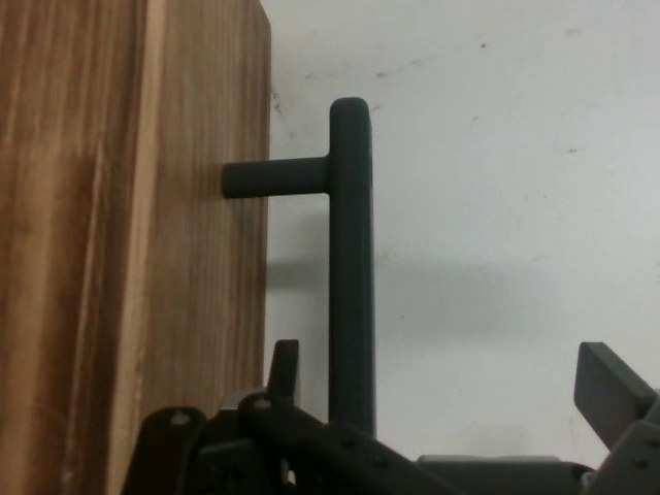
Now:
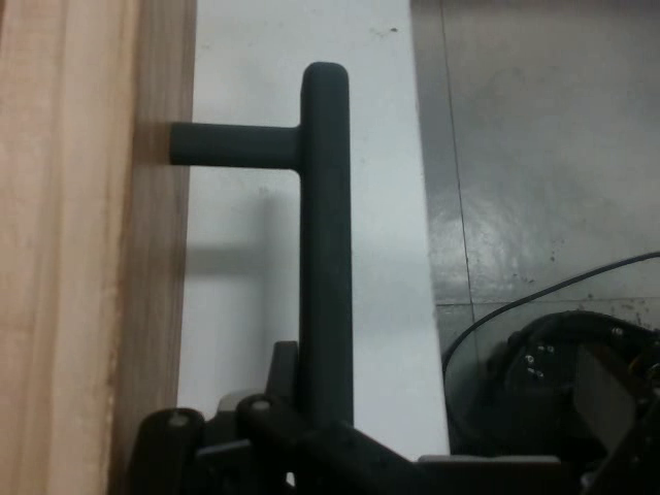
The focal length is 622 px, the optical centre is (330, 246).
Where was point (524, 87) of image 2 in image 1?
out of view
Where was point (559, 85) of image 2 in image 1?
out of view
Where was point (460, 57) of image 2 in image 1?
out of view
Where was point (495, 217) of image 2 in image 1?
out of view
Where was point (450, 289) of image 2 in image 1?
out of view
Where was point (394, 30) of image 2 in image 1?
out of view
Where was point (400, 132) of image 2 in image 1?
out of view
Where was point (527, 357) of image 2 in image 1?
out of view
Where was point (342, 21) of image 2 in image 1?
out of view
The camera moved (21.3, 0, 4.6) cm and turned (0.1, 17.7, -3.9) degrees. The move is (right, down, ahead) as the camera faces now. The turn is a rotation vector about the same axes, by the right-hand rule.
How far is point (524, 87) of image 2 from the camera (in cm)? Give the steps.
In image 1: out of view, so can't triangulate
Estimated depth ≈ 105.8 cm
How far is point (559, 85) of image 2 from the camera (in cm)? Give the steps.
In image 1: out of view, so can't triangulate
Estimated depth ≈ 106.9 cm
